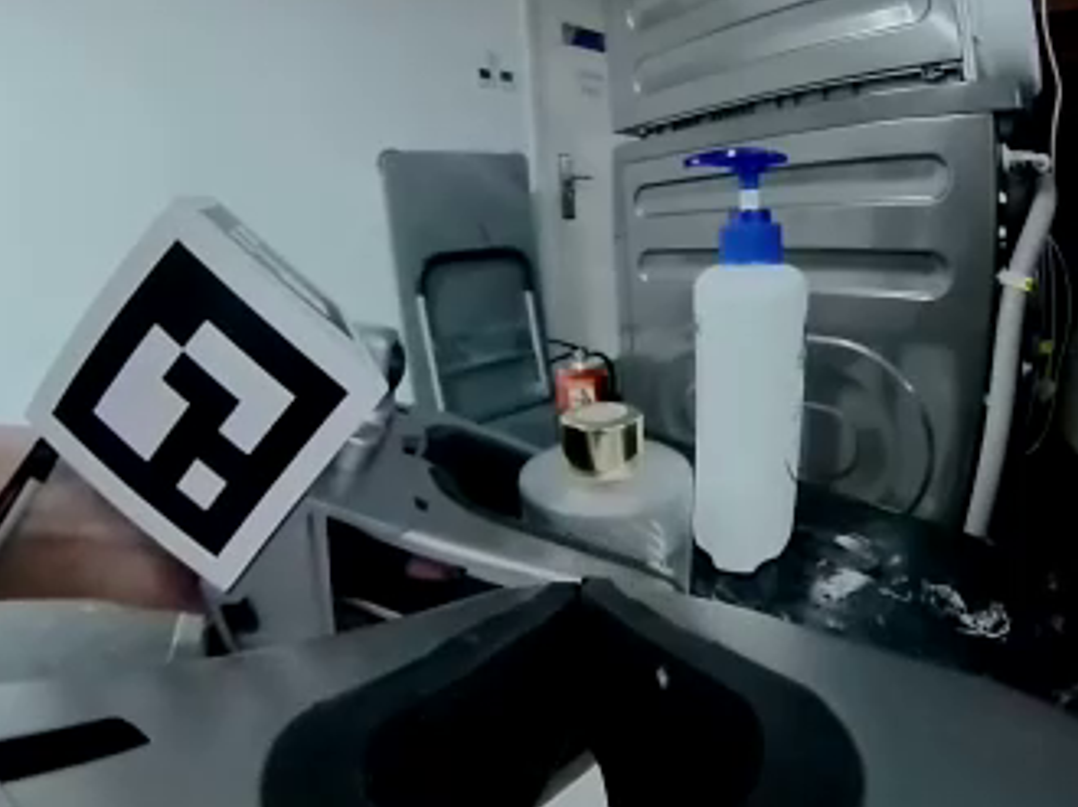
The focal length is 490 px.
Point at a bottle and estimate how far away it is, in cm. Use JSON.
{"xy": [746, 298], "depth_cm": 20.0}
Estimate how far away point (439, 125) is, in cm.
190.1
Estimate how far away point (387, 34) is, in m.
1.70
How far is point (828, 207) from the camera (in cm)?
48.1
